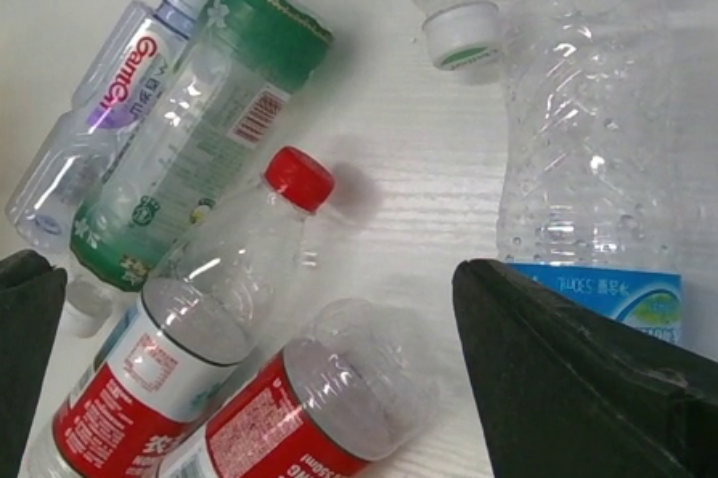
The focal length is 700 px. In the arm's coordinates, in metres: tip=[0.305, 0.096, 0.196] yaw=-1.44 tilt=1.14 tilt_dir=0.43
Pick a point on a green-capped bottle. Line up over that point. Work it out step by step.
Green-capped bottle: pixel (259, 42)
Where the gripper would land: (492, 284)
Offset right in the picture ≈ -0.087 m
Offset up in the picture ≈ 0.111 m
Picture right, in the arm's axes = (cos(yaw), sin(yaw)) = (cos(-1.44), sin(-1.44)) = (0.130, -0.991)
Picture up, in the arm's axes = (-sin(yaw), cos(yaw)) = (0.991, 0.130)
Move = offset right × picture right + offset up × picture up = -0.087 × (0.130, -0.991) + 0.111 × (0.991, 0.130) = (0.099, 0.101) m
Goal = tip + move = (0.305, 0.096) + (0.099, 0.101) = (0.404, 0.197) m
Length of the move = √(0.099² + 0.101²) = 0.141 m
Lined up already (within 0.02 m)? 0.141 ≥ 0.02, so no
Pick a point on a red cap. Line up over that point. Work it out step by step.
Red cap: pixel (297, 175)
Where the gripper would land: (492, 284)
Offset right in the picture ≈ -0.074 m
Offset up in the picture ≈ 0.049 m
Picture right, in the arm's axes = (cos(yaw), sin(yaw)) = (cos(-1.44), sin(-1.44)) = (0.130, -0.991)
Picture up, in the arm's axes = (-sin(yaw), cos(yaw)) = (0.991, 0.130)
Move = offset right × picture right + offset up × picture up = -0.074 × (0.130, -0.991) + 0.049 × (0.991, 0.130) = (0.039, 0.080) m
Goal = tip + move = (0.305, 0.096) + (0.039, 0.080) = (0.344, 0.176) m
Length of the move = √(0.039² + 0.080²) = 0.089 m
Lined up already (within 0.02 m)? 0.089 ≥ 0.02, so no
